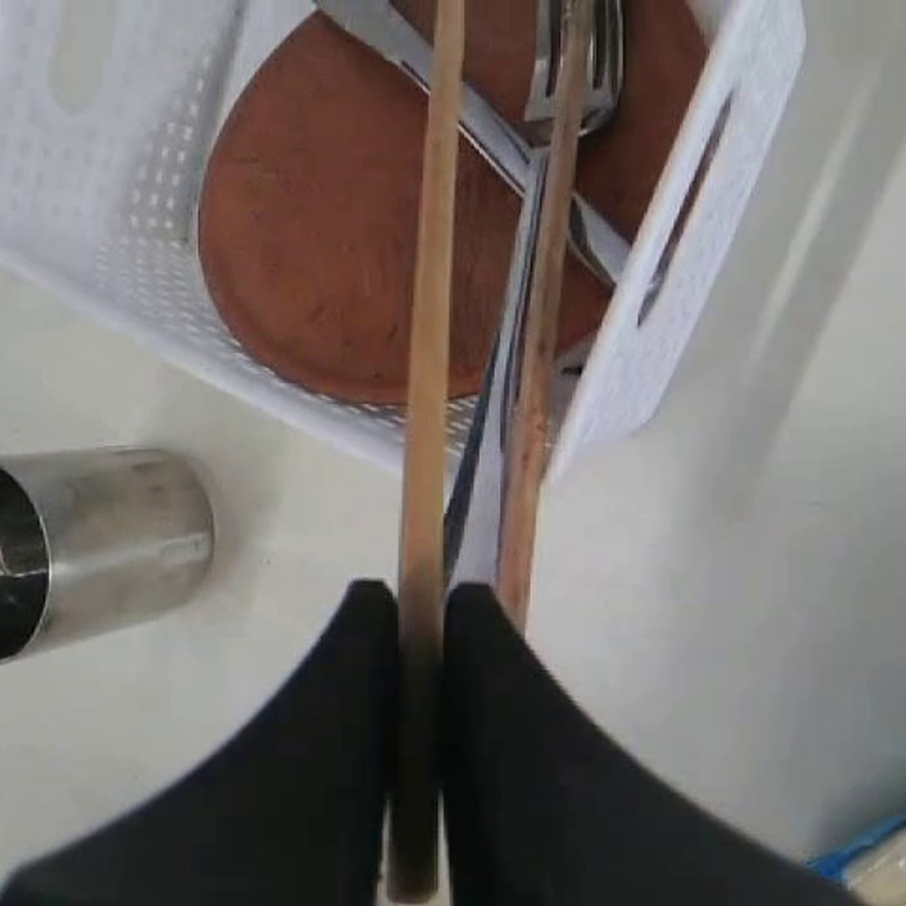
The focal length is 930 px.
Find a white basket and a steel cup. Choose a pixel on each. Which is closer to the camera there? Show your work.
White basket: pixel (78, 229), depth ≈ 31.5 cm
Steel cup: pixel (59, 548), depth ≈ 28.4 cm
Compare the depths: 28.4 < 31.5
Answer: steel cup
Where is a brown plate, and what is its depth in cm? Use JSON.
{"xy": [342, 229], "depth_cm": 26.7}
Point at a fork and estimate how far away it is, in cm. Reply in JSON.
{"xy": [603, 87], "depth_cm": 23.7}
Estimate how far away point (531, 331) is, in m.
0.200
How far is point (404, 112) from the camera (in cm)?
27.2
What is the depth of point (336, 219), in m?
0.269
